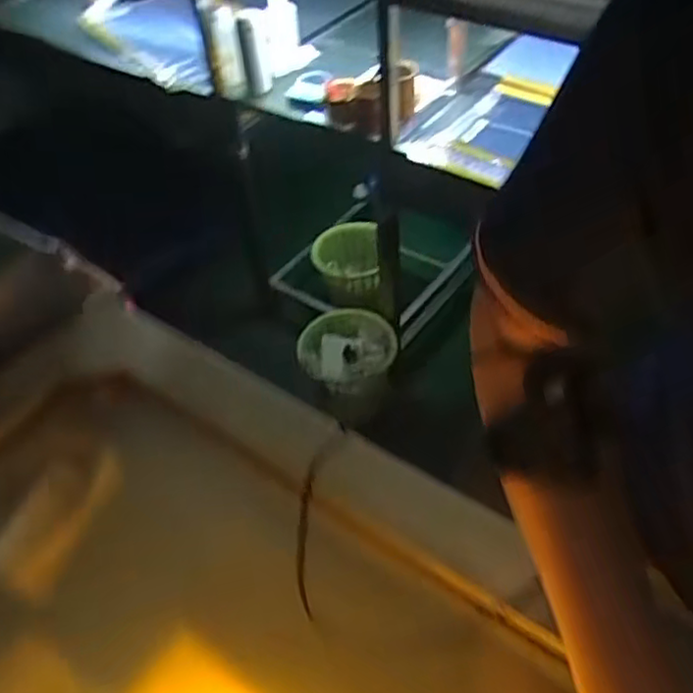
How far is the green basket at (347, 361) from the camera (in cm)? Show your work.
Edges: (345, 308), (345, 427)
Physical size ≈ 32.1 cm
Apparent size = 427 - 308 = 119 px
Focal length ≈ 680 px
Distance from the camera = focal length × physical size / apparent size = 680 × 32.1 / 119 = 183.4 cm
